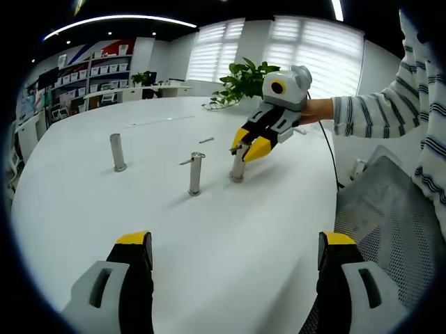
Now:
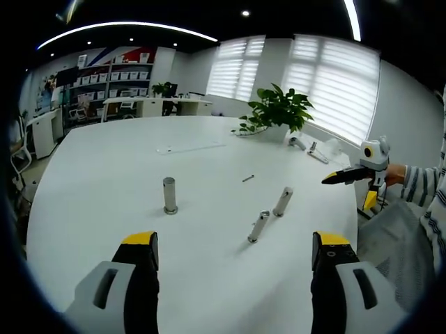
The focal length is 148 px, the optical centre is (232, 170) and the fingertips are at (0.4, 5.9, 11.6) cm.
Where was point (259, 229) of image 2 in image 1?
[196, 177]
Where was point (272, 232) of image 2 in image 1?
[225, 192]
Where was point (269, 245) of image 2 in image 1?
[216, 201]
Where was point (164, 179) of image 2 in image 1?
[110, 135]
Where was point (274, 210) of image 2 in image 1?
[231, 173]
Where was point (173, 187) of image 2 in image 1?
[118, 141]
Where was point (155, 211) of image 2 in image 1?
[106, 171]
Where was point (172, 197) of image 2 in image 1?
[119, 151]
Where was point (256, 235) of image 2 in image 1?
[195, 186]
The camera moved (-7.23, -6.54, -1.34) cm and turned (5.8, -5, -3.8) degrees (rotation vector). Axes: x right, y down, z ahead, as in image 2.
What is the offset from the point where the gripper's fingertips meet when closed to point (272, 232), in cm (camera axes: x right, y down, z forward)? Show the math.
In image 1: (225, 192)
Lens distortion: too large to triangulate
Estimated depth ≈ 24.7 cm
Right of the camera ≈ 7.4 cm
Down from the camera ≈ 11.5 cm
From the fingertips = (right, down, depth) − fingertips = (7.4, 11.5, 24.7) − (0.4, 5.9, 11.6) = (7.0, 5.6, 13.1) cm
Between the fingers? no
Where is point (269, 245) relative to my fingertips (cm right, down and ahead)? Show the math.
In image 1: (216, 201)
Lens distortion: too large to triangulate
Estimated depth ≈ 21.9 cm
Right of the camera ≈ 6.1 cm
Down from the camera ≈ 12.7 cm
From the fingertips = (right, down, depth) − fingertips = (6.1, 12.7, 21.9) − (0.4, 5.9, 11.6) = (5.7, 6.8, 10.3) cm
Between the fingers? no
